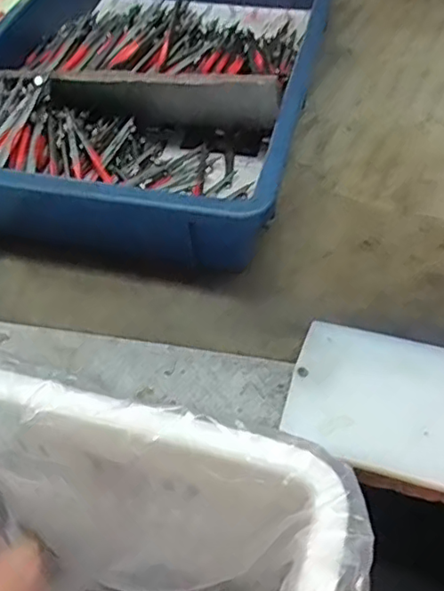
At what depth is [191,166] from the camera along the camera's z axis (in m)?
0.51

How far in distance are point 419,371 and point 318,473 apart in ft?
0.49

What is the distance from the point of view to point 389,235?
46.5 cm

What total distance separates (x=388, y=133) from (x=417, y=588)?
37.3 cm

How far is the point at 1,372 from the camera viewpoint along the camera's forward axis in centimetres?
27.9

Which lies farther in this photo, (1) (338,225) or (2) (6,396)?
(1) (338,225)

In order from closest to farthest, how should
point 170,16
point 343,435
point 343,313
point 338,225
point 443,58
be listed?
point 343,435 → point 343,313 → point 338,225 → point 170,16 → point 443,58

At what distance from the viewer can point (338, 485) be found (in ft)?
0.79

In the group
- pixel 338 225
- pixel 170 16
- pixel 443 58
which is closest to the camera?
pixel 338 225

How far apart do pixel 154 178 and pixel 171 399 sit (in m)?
0.19

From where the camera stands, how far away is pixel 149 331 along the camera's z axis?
16.03 inches

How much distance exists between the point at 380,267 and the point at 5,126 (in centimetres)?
30.7

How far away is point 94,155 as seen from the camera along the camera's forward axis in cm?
47.2

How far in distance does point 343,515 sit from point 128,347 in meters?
0.21

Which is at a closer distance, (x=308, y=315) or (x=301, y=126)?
(x=308, y=315)

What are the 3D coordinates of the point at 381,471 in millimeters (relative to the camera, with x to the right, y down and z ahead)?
(91, 102, 340)

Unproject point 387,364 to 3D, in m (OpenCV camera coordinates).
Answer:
(0.104, 0.044, 0.374)

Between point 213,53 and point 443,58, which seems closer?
point 213,53

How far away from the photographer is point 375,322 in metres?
0.41

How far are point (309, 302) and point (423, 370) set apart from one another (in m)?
0.09

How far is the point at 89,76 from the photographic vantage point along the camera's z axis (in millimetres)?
485

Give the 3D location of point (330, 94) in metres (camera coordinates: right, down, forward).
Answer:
(0.105, -0.194, 0.579)

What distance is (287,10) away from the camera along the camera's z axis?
2.254ft
